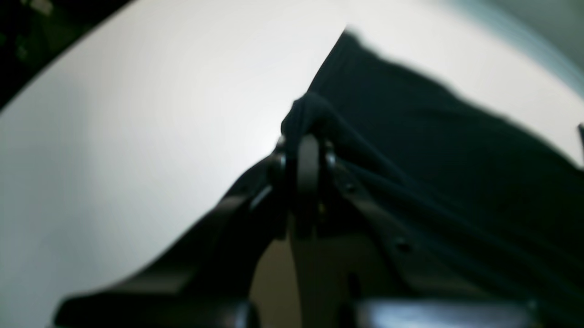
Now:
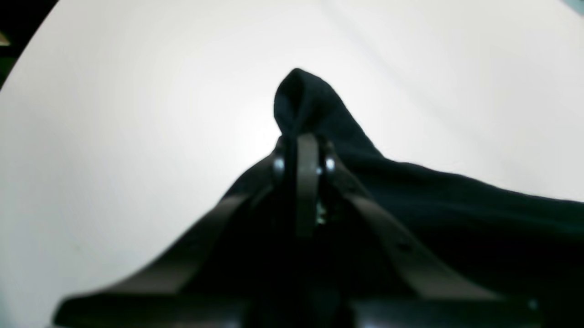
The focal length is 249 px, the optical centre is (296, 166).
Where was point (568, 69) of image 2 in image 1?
[529, 104]
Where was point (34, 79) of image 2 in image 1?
[154, 12]
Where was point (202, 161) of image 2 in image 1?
[276, 95]
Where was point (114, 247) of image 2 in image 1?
[207, 133]
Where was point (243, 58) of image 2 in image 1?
[311, 41]
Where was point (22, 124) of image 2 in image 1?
[143, 39]
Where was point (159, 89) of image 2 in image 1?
[249, 44]
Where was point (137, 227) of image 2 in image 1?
[225, 124]
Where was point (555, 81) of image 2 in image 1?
[520, 109]
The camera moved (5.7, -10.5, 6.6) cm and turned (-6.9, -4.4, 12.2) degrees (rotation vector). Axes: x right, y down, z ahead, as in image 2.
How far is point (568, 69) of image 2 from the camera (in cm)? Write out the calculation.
Same point in image 1: (529, 104)
Lens distortion: too large to triangulate
Depth by eye: about 25.0 cm
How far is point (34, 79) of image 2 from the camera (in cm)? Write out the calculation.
Same point in image 1: (154, 12)
Lens distortion: too large to triangulate
Depth by eye: about 23.3 cm
